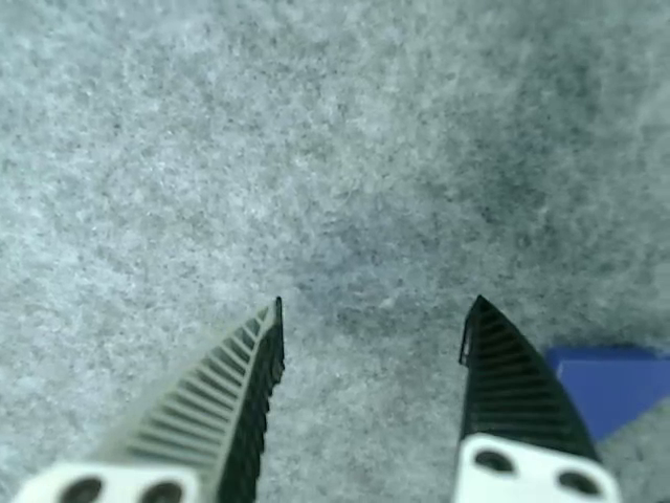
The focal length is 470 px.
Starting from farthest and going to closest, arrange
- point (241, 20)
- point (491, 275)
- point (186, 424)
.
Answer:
point (491, 275) → point (241, 20) → point (186, 424)

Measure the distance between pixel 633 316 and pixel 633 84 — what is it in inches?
2.64

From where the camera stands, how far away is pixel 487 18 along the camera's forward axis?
0.367ft

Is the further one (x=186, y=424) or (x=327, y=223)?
(x=327, y=223)

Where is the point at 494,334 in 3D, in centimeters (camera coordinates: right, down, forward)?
(3.6, 1.8, 10.5)

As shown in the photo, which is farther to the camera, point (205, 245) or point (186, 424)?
point (205, 245)

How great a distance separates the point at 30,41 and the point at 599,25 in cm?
13.4

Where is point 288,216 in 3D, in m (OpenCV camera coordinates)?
(-0.012, -0.010, 0.127)

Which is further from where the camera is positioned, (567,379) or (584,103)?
(567,379)

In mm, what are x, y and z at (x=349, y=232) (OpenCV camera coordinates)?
(4, -6, 130)

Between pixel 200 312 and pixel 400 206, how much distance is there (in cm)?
6.4

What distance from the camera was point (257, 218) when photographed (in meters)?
0.127

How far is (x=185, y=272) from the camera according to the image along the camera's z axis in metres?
0.131

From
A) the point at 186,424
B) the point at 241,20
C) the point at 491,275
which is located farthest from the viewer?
the point at 491,275

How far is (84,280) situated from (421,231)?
94 millimetres

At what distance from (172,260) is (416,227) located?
0.068m

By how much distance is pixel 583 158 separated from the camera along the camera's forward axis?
0.124 metres

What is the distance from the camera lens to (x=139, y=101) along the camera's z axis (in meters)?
0.116

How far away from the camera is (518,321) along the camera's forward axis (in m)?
0.142

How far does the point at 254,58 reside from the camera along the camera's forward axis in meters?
0.114

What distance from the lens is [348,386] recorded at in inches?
5.78

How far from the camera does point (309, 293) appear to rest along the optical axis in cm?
13.5
